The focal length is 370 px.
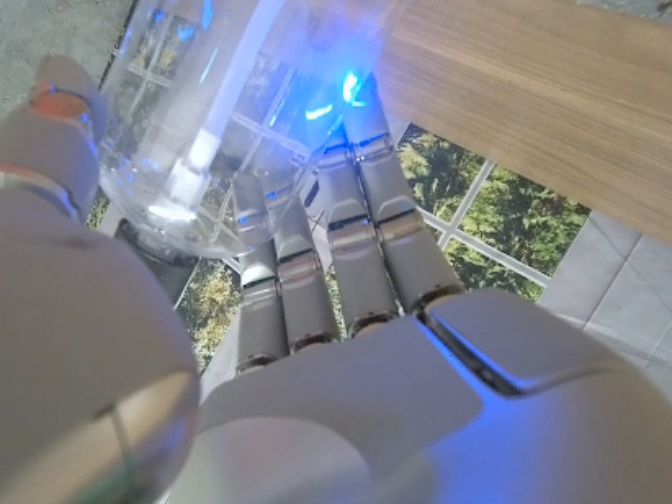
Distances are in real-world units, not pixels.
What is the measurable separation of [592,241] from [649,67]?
234 millimetres

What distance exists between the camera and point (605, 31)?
22.8 cm

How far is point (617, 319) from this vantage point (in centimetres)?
40.7

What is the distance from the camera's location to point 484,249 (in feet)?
1.498

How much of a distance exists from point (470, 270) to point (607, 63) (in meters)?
0.249

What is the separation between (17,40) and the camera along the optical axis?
0.663 m

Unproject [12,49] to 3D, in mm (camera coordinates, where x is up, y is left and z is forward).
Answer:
(364, 635, 662)

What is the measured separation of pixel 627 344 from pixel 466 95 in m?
0.281

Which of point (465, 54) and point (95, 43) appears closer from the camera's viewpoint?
point (465, 54)

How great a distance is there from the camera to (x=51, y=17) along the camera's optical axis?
69.5 centimetres

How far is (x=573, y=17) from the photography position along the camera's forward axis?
0.754 feet

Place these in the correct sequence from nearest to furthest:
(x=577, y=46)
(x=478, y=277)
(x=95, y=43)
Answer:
(x=577, y=46), (x=478, y=277), (x=95, y=43)

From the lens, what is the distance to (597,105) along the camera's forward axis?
283mm

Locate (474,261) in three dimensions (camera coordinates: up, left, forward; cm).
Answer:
(-1.1, -16.4, 45.8)

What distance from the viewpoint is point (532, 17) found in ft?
0.808

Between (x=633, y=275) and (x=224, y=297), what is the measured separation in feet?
1.681

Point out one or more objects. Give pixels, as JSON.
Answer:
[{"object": "bottle", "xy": [213, 79]}]

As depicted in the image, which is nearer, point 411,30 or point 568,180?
point 411,30
